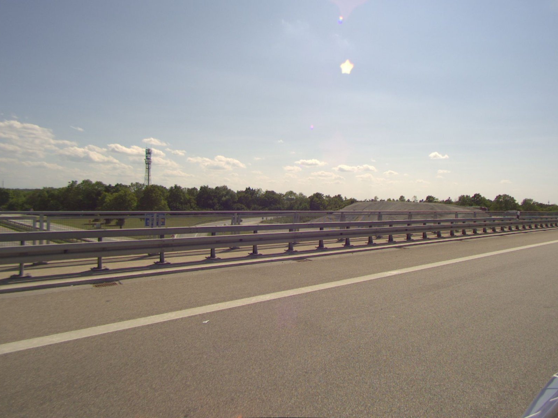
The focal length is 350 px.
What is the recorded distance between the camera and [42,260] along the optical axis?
6626 millimetres

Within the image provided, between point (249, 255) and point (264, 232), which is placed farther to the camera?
point (264, 232)

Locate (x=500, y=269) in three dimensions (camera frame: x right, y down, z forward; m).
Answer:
(5.37, 1.40, 8.27)

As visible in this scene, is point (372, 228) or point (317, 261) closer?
point (317, 261)

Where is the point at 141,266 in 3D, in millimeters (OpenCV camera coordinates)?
(-3098, 1249, 7898)

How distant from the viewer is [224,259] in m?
9.01

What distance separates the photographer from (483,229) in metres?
20.5

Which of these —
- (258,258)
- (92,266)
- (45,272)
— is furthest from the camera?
(258,258)

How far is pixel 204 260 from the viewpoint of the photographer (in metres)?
8.79

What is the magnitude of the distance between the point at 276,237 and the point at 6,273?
6130mm

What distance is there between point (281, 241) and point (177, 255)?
2924 millimetres

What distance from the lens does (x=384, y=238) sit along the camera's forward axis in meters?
14.5

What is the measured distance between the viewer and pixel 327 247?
455 inches

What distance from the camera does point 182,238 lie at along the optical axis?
828 cm

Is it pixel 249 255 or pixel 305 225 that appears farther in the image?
pixel 305 225

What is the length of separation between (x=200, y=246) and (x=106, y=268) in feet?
6.87

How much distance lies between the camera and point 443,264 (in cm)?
897

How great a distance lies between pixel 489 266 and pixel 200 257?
291 inches

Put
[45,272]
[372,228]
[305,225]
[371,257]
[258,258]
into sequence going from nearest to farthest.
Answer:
[45,272] < [258,258] < [371,257] < [305,225] < [372,228]

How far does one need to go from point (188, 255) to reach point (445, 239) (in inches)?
451

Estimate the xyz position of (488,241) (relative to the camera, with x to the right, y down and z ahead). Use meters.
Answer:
(9.30, 1.39, 15.15)

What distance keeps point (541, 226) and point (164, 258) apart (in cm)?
2831

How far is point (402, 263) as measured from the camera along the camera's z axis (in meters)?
9.19
